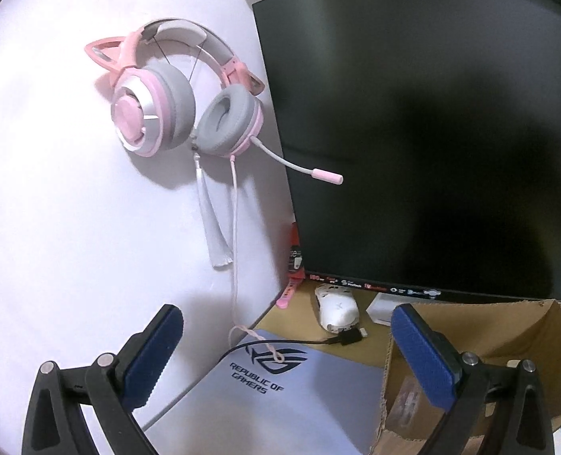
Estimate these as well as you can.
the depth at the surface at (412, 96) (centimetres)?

17.0 cm.

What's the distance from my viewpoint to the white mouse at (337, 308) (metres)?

Around 0.356 m.

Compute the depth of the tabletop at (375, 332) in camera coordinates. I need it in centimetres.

It's 33.0 cm away.

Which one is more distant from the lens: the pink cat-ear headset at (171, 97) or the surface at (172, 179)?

The surface at (172, 179) lies farther out.

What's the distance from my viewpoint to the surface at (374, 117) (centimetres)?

Roughly 19.8 cm from the viewpoint.

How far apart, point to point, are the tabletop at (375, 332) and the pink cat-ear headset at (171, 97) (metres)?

That's roughly 0.392 m.

